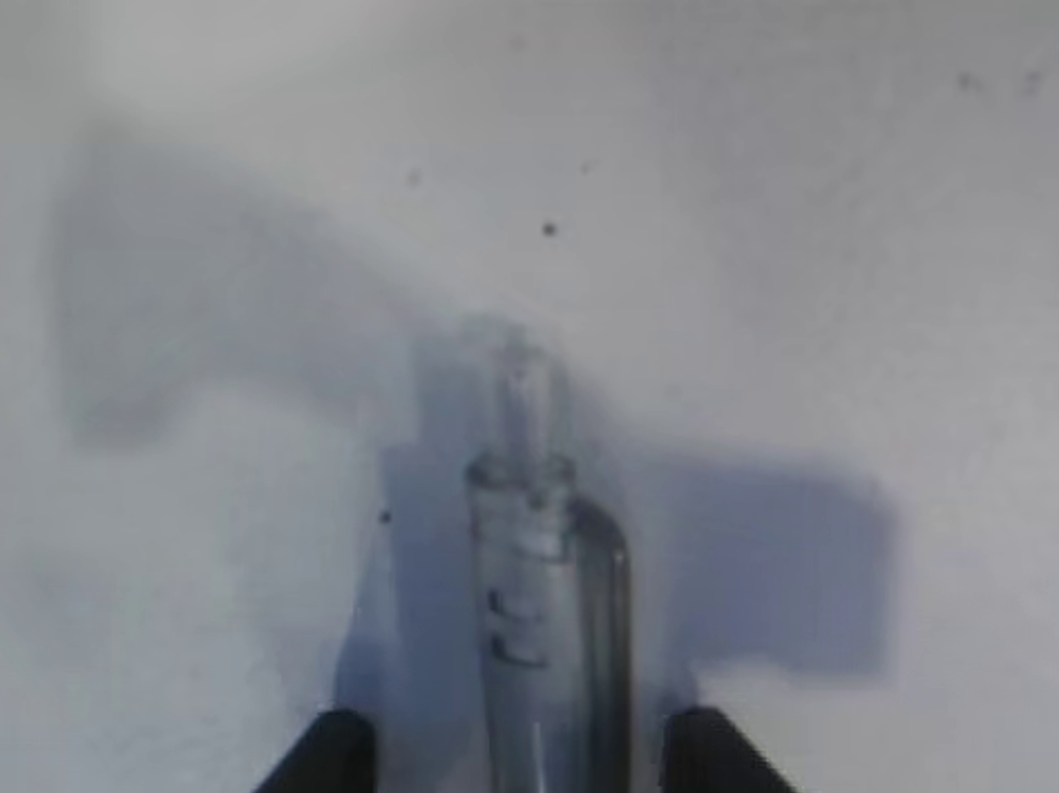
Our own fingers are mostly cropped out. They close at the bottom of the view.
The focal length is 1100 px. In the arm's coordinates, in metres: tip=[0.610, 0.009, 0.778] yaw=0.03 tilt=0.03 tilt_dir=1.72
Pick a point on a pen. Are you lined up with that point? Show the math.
Pen: at (552, 557)
Where the gripper would land: (520, 787)
Error right in the picture ≈ 0.003 m
Error up in the picture ≈ 0.031 m
Picture right, in the arm's axes = (cos(yaw), sin(yaw)) = (cos(0.03), sin(0.03)) = (1.000, 0.030)
Picture up, in the arm's axes = (-sin(yaw), cos(yaw)) = (-0.030, 1.000)
Move = error right × picture right + error up × picture up = 0.003 × (1.000, 0.030) + 0.031 × (-0.030, 1.000) = (0.002, 0.031) m
Goal = tip + move = (0.610, 0.009) + (0.002, 0.031) = (0.612, 0.040) m
Length of the move = √(0.002² + 0.031²) = 0.031 m
Lined up (within 0.02 m)? 0.031 ≥ 0.02, so no
